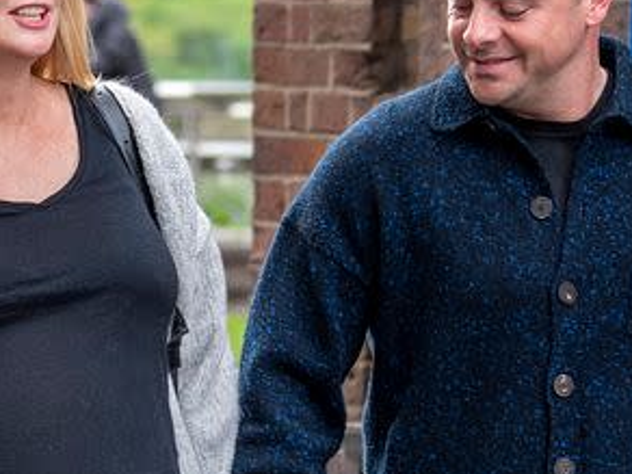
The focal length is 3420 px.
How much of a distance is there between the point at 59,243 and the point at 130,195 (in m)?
0.18

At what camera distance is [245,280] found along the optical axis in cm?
2393

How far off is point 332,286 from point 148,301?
0.27m

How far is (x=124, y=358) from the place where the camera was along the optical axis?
15.0ft

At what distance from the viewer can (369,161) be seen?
4.51m

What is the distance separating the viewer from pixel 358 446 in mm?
7395

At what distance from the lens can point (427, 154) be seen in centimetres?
448

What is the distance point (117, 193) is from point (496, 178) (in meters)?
0.55

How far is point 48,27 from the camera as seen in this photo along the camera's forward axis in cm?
460

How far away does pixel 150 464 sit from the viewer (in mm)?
4592

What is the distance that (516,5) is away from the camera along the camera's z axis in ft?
14.4

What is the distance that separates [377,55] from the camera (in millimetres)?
7706

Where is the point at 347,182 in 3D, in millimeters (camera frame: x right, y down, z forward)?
(42, -72, 4521)

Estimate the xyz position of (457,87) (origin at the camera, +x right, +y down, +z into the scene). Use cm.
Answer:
(19, -20, 452)

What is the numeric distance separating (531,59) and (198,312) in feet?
2.27

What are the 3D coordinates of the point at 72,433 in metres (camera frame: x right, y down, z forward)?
(-0.32, 0.26, 4.50)

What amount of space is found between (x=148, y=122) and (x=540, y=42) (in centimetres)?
69
